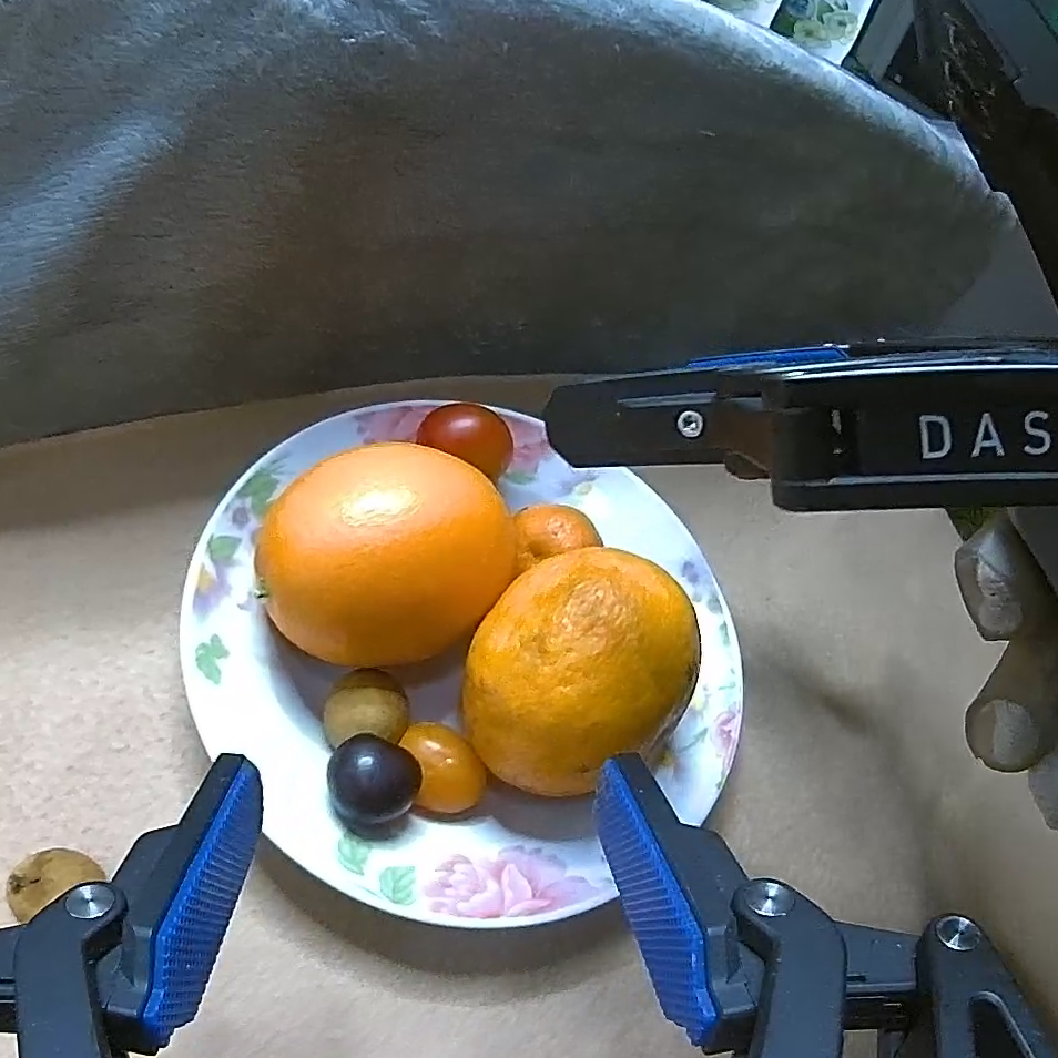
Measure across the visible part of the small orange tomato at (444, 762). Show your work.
Actual span ≈ 2.7 cm
Opposite edges: (434, 723), (458, 814)
Span in the image = √((458 - 434)² + (814 - 723)²) = 94 px
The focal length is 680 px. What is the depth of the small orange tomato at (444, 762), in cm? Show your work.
Depth = focal length × actual span / span in the image = 680 × 2.7 / 94 = 19.5 cm
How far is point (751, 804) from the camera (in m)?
0.220
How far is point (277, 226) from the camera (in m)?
0.176
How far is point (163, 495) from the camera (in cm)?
23.5
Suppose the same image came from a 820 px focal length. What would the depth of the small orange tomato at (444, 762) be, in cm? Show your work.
Depth = focal length × actual span / span in the image = 820 × 2.7 / 94 = 23.6 cm
